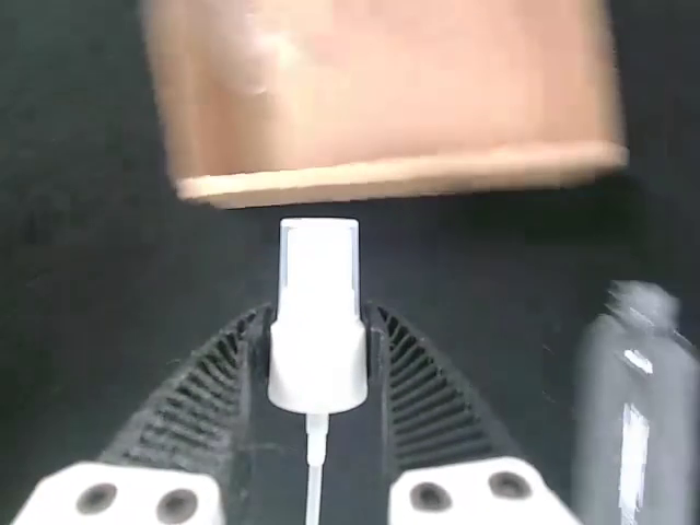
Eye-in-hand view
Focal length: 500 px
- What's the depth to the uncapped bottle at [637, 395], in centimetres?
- The camera is 22.3 cm from the uncapped bottle at [637, 395].
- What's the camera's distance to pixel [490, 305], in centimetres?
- It's roughly 22.5 cm from the lens.
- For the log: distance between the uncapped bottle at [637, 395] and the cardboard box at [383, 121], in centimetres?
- ~16.7 cm
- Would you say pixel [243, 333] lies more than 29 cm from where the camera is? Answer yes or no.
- No
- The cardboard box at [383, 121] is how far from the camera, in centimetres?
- Maybe 22.4 cm.
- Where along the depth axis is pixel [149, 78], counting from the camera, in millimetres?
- Its depth is about 228 mm.
